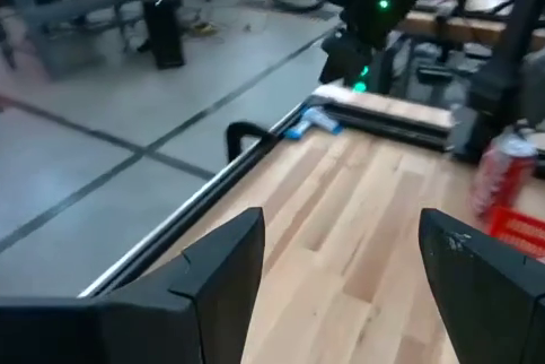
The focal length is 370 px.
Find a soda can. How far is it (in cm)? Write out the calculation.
Position in the image: (507, 165)
Endpoints: (476, 215), (523, 138)
Span in the image = √((523 − 476)² + (215 − 138)²) = 90 px
Real span ≈ 13.1 cm
Distance from the camera = focal length × real span / span in the image = 370 × 13.1 / 90 = 53.9 cm
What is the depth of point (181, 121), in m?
2.553
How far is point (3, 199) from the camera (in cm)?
184.1
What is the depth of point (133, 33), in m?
3.892
